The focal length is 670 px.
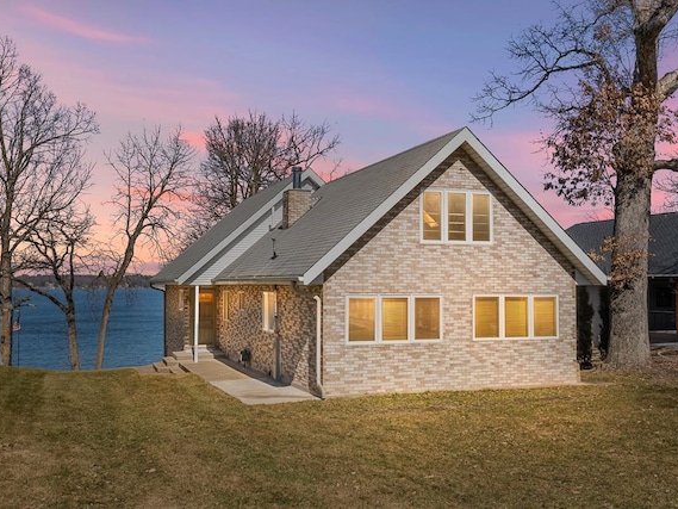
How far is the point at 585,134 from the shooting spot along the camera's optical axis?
73.1 feet

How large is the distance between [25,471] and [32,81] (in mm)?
22724

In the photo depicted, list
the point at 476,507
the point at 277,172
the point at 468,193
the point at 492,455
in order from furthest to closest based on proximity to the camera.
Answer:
the point at 277,172, the point at 468,193, the point at 492,455, the point at 476,507

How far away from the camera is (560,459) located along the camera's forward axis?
10.8 meters

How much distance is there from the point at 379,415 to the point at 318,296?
11.1 ft

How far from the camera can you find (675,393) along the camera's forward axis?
17.5 metres

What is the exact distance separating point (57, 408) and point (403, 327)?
8341 mm

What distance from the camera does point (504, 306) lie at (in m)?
17.9

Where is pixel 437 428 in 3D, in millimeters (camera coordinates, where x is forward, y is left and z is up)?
(12784, -1878, -3305)

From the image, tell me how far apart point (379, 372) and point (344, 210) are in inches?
181

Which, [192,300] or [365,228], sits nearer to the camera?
[365,228]

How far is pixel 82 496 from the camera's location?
8.65m

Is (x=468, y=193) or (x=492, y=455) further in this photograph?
(x=468, y=193)

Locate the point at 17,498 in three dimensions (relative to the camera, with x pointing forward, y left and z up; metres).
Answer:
(8.50, 4.10, -3.11)

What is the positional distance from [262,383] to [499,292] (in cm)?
680

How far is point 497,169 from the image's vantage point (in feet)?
56.4

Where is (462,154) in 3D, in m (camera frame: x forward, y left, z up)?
(17.53, -3.23, 2.61)

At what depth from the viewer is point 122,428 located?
42.3 ft

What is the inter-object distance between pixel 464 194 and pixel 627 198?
24.9 feet

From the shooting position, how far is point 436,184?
17269 millimetres

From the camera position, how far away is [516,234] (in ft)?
59.3

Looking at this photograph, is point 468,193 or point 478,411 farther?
point 468,193

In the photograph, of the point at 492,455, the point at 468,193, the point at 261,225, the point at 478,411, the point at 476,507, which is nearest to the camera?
the point at 476,507
